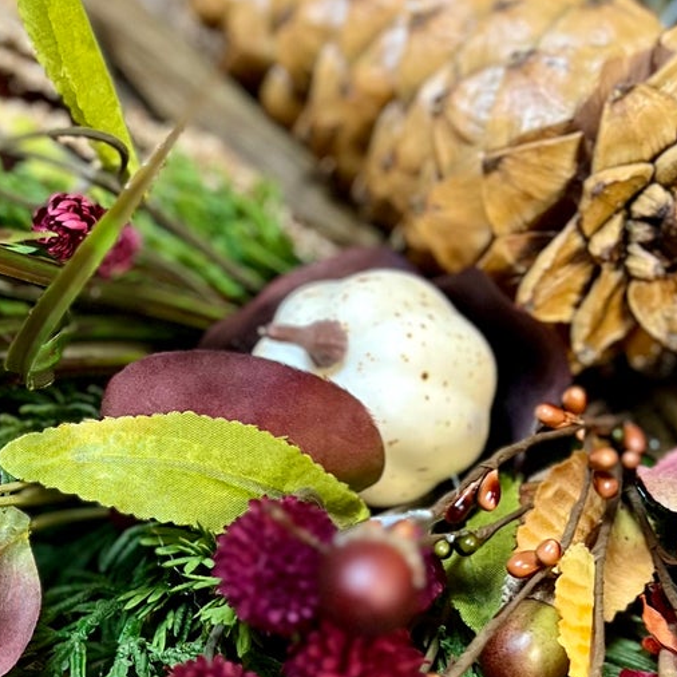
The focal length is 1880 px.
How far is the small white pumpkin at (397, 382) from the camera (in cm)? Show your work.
Opposite edges: (316, 281), (461, 472)
Real size ≈ 5.9 cm
Size in the image = √((461 − 316)² + (472 − 281)²) = 240 px
Depth = focal length × real size / size in the image = 1880 × 5.9 / 240 = 46.2 cm
